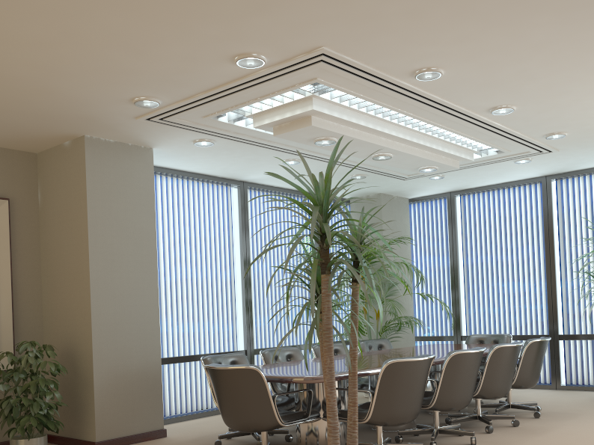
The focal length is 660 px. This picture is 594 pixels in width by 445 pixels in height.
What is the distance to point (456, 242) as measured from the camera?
1028 cm

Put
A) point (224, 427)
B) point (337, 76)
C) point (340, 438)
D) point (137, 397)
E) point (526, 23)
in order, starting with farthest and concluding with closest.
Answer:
point (224, 427) → point (137, 397) → point (340, 438) → point (337, 76) → point (526, 23)

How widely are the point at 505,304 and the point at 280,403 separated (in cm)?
499

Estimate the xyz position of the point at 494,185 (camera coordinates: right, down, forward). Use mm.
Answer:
(2962, -542, 9937)

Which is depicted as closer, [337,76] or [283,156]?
[337,76]

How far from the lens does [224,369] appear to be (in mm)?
4986

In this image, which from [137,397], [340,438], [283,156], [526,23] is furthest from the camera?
[283,156]

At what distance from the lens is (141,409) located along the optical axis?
21.6ft

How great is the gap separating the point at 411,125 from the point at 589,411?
147 inches

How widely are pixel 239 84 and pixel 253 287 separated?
4.27m

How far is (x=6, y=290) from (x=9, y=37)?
10.3 feet

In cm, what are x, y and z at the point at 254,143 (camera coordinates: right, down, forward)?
(-44, -81, 704)

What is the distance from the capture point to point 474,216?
10.3 metres

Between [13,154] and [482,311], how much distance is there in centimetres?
680

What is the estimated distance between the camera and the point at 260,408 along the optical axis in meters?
4.95

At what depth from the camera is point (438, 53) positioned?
486 cm

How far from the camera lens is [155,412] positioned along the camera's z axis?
6695 millimetres

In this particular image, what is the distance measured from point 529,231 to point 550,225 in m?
0.38

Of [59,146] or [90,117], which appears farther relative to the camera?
[59,146]

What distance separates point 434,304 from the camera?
10.6m

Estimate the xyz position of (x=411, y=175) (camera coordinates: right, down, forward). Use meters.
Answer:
(1.55, -0.63, 9.00)

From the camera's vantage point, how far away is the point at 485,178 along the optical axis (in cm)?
945

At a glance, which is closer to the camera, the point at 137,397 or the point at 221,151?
the point at 137,397
